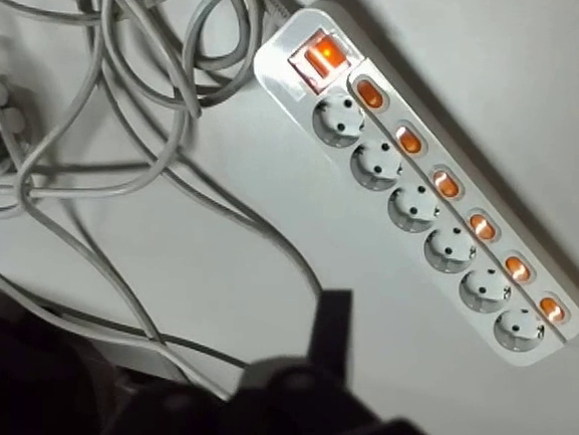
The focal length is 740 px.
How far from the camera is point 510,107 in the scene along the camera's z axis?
522 mm

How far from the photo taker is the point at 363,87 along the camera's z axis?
519mm

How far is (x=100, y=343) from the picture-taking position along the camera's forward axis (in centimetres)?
74.9

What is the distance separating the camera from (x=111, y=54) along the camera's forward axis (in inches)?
23.18

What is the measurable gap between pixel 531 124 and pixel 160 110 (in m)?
0.298

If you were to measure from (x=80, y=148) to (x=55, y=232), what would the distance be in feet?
0.261

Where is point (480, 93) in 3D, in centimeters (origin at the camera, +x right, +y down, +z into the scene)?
(13.9, -9.0, 52.6)

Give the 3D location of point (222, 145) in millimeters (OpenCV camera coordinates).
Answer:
(-53, -59, 617)

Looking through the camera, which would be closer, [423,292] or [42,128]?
[423,292]

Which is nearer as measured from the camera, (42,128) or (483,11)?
(483,11)

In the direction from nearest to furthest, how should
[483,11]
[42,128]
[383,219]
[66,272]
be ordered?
[483,11], [383,219], [42,128], [66,272]

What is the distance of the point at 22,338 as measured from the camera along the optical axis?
0.748 meters

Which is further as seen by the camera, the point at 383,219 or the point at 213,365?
the point at 213,365

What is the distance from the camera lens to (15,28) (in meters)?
0.640

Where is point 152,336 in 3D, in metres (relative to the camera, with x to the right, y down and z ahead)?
(-0.128, 0.112, 0.714)

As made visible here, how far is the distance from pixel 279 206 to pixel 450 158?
16.3 cm

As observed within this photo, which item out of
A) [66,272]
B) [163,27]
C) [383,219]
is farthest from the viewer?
[66,272]

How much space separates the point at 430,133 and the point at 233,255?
22.3cm

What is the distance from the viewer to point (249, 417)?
4.63 inches

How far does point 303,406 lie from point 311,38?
431mm

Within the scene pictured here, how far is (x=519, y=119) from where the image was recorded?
523mm

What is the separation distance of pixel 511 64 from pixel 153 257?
0.359 metres

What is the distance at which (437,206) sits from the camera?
0.535m
